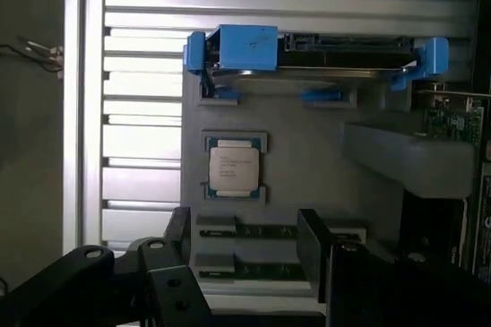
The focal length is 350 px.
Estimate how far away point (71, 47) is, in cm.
32.0
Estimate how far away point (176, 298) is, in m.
0.075
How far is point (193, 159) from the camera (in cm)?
31.6
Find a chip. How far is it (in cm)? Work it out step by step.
Location: (234, 168)
Endpoints: (209, 172), (258, 172)
Span in pixels = 258 - 209 = 49 px
True span ≈ 4.2 cm
Depth = focal length * true span / span in pixels = 350 * 4.2 / 49 = 30.0 cm
